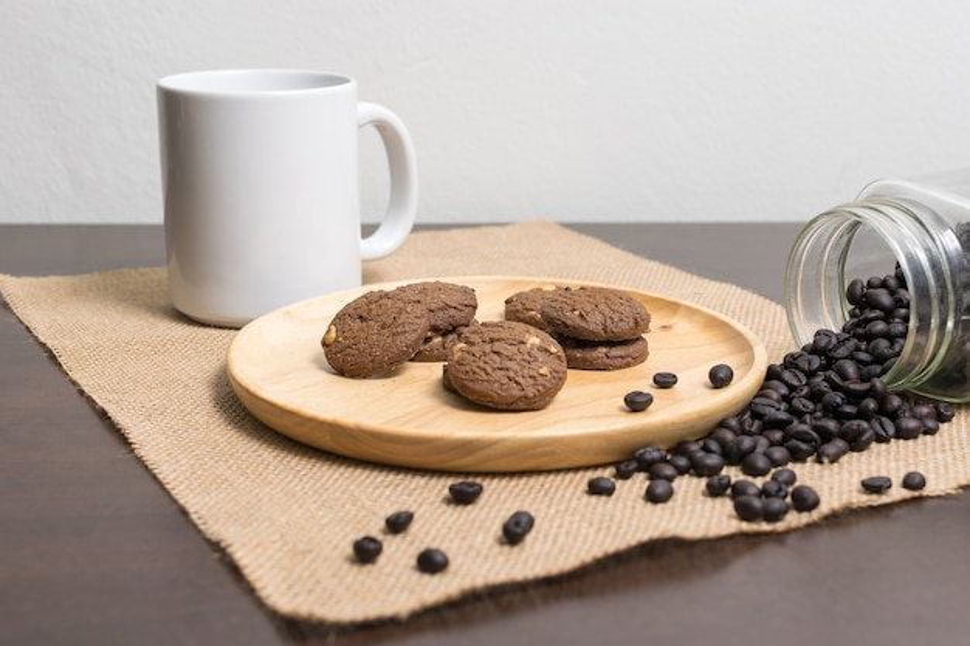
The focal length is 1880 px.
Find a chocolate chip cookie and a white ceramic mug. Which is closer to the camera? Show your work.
Chocolate chip cookie: at (507, 366), depth ≈ 64.2 cm
White ceramic mug: at (270, 188), depth ≈ 75.5 cm
Depths: 64.2 < 75.5
Closer: chocolate chip cookie
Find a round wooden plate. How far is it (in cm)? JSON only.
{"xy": [474, 431], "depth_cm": 62.1}
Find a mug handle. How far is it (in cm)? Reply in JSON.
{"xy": [399, 182], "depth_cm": 83.0}
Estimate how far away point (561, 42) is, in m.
1.036
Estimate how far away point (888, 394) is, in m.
0.657
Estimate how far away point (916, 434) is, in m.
0.649
